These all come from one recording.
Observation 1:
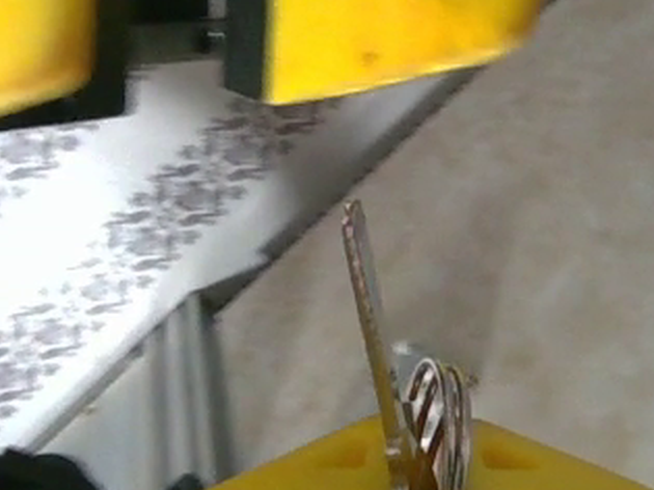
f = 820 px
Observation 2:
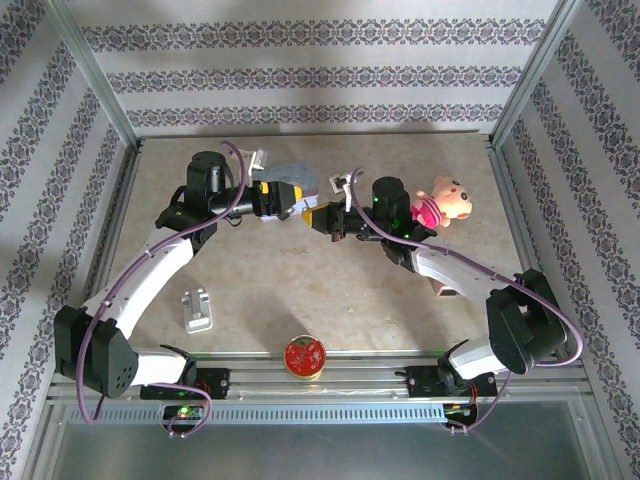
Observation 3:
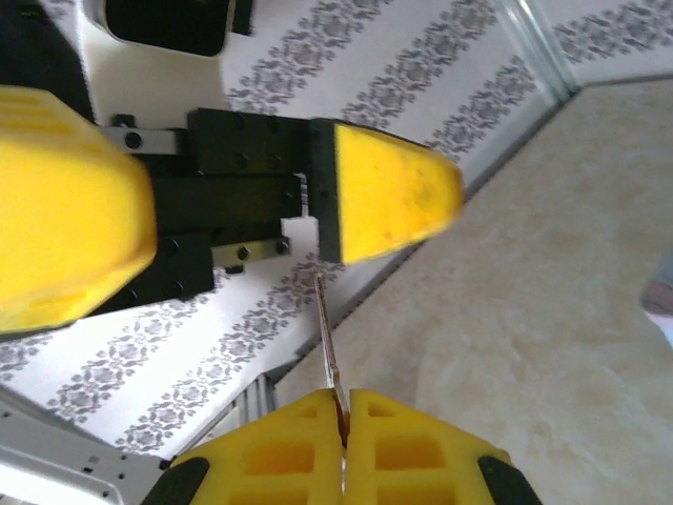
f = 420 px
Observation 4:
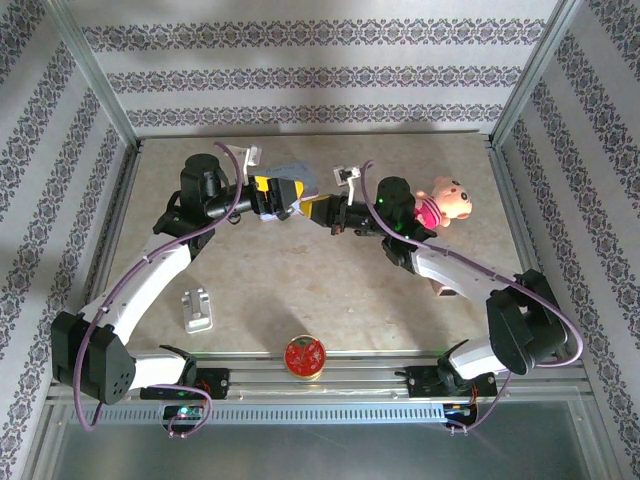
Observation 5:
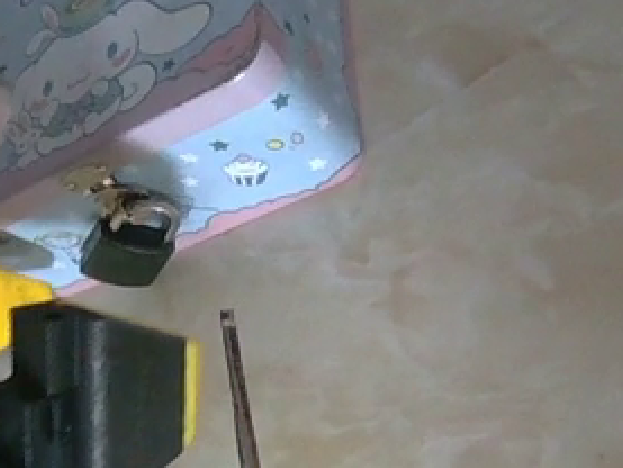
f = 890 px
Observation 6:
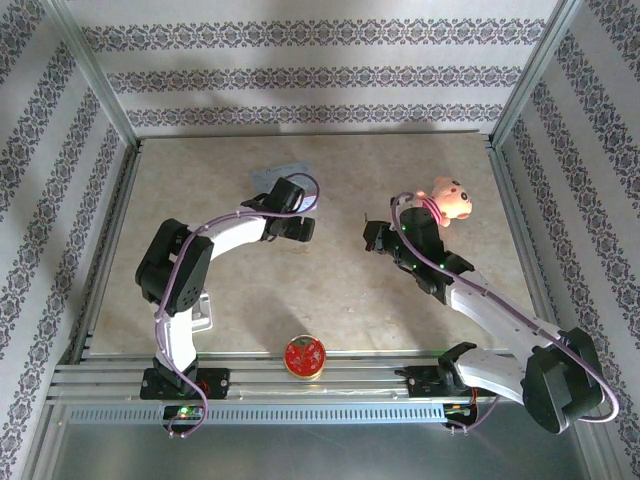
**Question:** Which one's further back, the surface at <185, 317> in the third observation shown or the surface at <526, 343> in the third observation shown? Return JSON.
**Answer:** {"result": "surface at <185, 317> in the third observation shown"}

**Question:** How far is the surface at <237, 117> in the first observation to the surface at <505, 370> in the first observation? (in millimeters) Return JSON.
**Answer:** {"result_mm": 357}

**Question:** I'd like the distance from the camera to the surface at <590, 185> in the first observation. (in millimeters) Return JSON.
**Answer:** {"result_mm": 477}

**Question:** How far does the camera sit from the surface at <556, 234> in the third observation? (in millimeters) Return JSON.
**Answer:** {"result_mm": 485}

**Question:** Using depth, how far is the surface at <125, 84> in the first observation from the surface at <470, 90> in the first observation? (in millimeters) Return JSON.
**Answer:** {"result_mm": 521}

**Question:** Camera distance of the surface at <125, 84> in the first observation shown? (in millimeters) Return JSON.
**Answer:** {"result_mm": 153}

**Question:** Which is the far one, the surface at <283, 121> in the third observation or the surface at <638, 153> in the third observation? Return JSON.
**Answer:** {"result": "surface at <638, 153> in the third observation"}

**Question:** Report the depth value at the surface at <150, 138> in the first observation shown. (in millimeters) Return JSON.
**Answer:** {"result_mm": 694}

